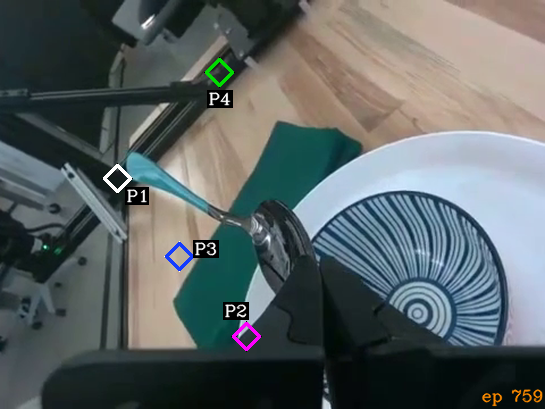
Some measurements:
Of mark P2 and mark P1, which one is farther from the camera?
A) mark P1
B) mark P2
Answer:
A
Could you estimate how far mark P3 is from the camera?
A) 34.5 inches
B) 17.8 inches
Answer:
B
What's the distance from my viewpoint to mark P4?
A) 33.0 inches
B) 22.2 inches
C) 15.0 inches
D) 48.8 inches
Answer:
B
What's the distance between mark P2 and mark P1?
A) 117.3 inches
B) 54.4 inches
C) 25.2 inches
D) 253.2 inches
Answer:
C
